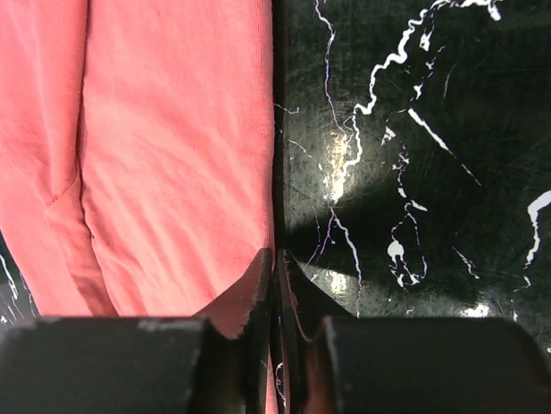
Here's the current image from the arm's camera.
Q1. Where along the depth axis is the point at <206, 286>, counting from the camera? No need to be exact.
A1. 0.18 m.

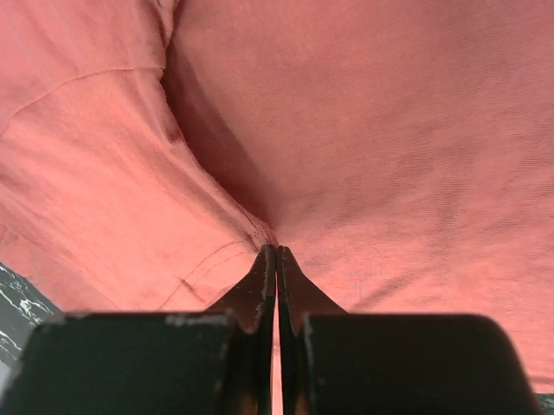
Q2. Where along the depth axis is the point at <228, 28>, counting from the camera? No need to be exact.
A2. 0.13 m.

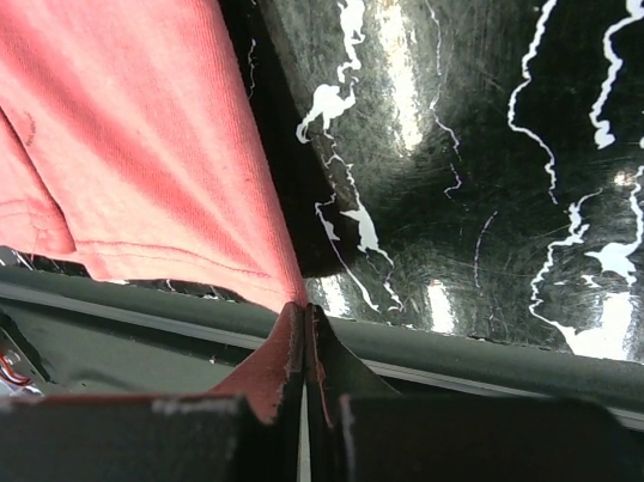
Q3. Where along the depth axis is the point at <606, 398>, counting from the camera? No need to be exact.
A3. 0.14 m.

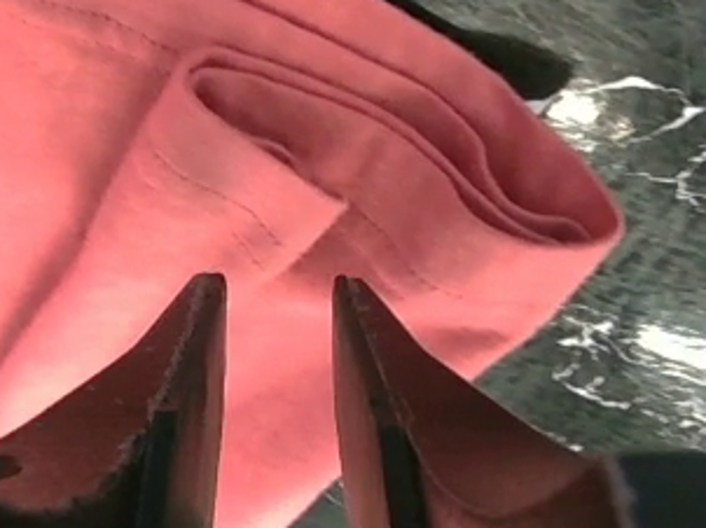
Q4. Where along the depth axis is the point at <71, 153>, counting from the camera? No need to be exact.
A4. 0.17 m.

